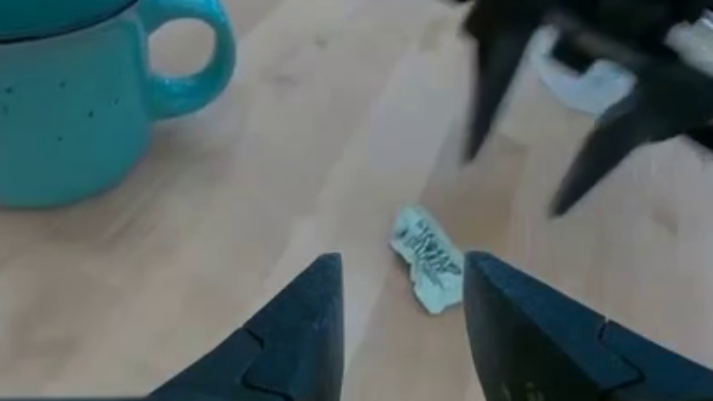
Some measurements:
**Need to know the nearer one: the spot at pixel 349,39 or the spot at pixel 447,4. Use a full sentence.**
Of the spot at pixel 349,39 and the spot at pixel 447,4, the camera is closer to the spot at pixel 349,39.

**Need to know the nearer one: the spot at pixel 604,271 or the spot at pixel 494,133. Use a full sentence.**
Of the spot at pixel 604,271 and the spot at pixel 494,133, the camera is closer to the spot at pixel 604,271.

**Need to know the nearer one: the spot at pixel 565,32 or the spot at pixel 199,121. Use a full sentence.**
Of the spot at pixel 565,32 and the spot at pixel 199,121, the camera is closer to the spot at pixel 565,32.

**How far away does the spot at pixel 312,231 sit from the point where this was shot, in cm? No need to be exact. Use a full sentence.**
Looking through the camera, the spot at pixel 312,231 is about 27 cm away.

